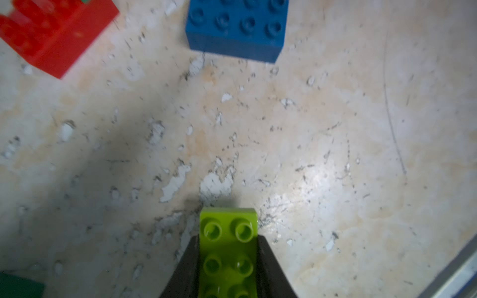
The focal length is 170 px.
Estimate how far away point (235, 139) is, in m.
0.119
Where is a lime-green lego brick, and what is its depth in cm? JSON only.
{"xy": [229, 226], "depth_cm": 8.3}
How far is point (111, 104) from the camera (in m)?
0.120
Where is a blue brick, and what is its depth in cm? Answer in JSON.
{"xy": [237, 28], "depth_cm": 10.5}
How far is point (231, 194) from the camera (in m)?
0.116
